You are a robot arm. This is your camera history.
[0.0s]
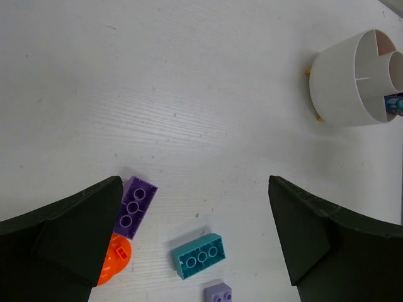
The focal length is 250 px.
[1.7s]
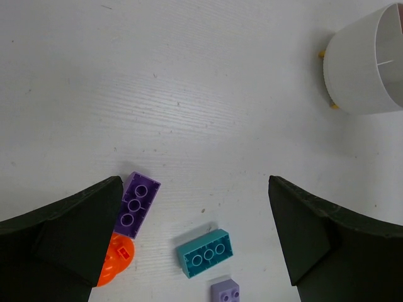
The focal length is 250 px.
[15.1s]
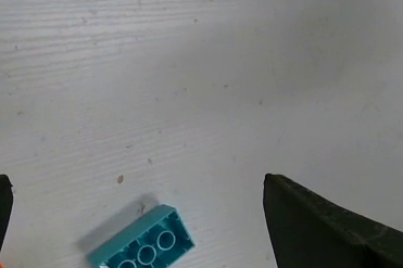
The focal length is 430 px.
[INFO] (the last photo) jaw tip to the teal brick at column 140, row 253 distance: 15 centimeters
